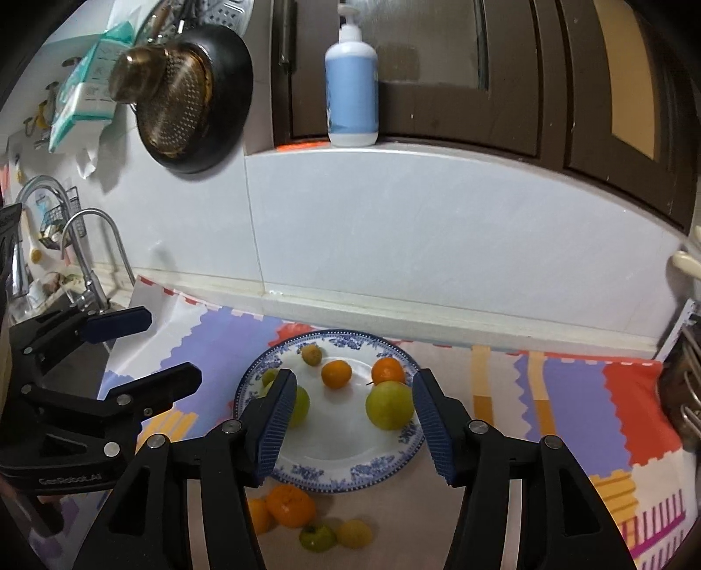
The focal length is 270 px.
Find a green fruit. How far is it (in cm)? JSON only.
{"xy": [388, 404], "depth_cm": 24.0}
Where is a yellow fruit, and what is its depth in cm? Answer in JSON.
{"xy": [354, 533], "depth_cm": 15.4}
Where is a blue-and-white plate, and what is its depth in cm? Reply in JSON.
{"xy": [337, 452], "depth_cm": 23.6}
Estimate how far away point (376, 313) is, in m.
0.36
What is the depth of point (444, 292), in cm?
32.8
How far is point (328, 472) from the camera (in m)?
0.21
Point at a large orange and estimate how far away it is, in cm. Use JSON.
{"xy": [388, 368], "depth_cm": 28.4}
